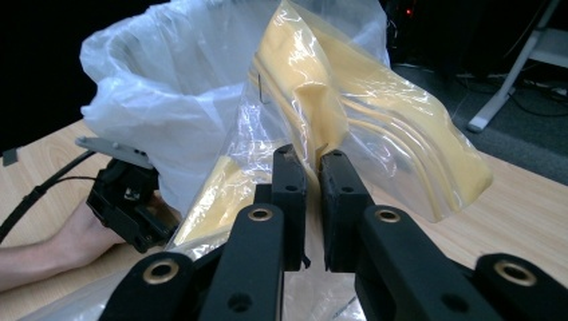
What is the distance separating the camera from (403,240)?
62mm

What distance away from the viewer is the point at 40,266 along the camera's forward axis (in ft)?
1.039

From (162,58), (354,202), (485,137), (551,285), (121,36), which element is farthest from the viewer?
(485,137)

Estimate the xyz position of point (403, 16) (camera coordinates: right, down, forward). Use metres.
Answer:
(0.731, -0.872, 1.754)

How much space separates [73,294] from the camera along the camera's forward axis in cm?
32.4

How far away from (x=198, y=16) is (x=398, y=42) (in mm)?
1907

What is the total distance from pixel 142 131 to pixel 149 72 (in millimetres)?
95

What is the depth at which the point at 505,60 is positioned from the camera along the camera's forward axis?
5.463 feet

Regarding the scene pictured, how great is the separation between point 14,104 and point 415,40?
1.966 meters

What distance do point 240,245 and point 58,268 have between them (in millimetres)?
368

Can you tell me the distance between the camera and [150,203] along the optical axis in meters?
0.345

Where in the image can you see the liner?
(174, 87)

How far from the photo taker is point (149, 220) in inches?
12.33

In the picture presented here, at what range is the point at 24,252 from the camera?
1.054 ft

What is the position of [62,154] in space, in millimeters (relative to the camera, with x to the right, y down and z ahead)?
(-386, -10, 504)

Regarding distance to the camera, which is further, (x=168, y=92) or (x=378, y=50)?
(x=378, y=50)

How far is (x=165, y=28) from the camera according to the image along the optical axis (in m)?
0.265

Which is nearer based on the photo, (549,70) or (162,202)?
(162,202)
